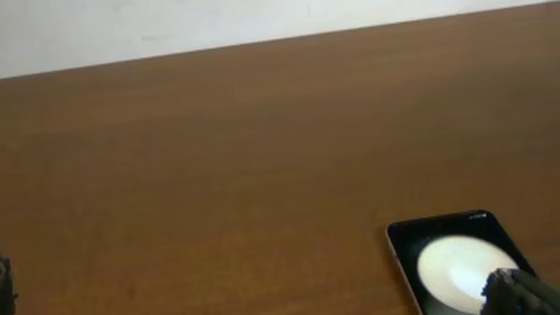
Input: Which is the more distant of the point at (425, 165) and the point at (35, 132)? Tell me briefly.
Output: The point at (35, 132).
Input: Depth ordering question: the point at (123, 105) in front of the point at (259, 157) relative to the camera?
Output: no
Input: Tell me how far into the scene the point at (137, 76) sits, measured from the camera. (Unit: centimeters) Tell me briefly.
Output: Estimated at 56.5 centimeters.
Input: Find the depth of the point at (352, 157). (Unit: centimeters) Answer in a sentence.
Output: I'd estimate 41.2 centimeters.
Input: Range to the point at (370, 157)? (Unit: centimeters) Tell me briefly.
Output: Estimated at 41.0 centimeters.
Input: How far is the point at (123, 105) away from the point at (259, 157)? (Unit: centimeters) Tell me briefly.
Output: Somewhere around 17.6 centimeters.
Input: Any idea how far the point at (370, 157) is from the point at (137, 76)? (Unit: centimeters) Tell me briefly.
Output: Best guess: 29.5 centimeters.
